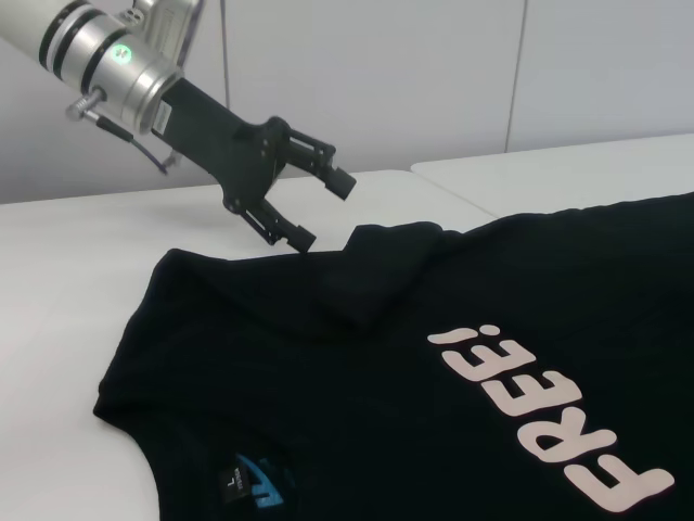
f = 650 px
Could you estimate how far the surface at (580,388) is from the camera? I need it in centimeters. Around 39.9 cm.
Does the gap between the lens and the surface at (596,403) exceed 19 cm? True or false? True.
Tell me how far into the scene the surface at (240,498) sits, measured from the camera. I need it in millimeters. Around 304 mm.
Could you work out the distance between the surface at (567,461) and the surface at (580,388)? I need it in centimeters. Around 7.2 cm.
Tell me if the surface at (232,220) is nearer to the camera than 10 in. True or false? False.
